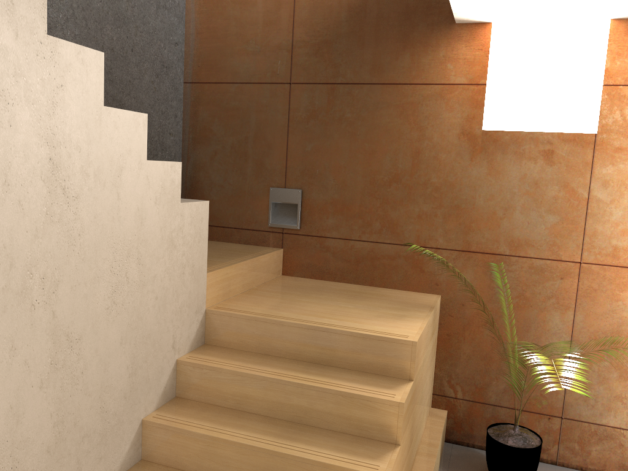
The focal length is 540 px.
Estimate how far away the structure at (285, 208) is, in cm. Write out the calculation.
Endpoints: (285, 188), (285, 228)
Physical size: about 26.6 cm
Size in the image = 228 - 188 = 40 px
Distance = focal length * physical size / size in the image = 540 * 26.6 / 40 = 359.1 cm
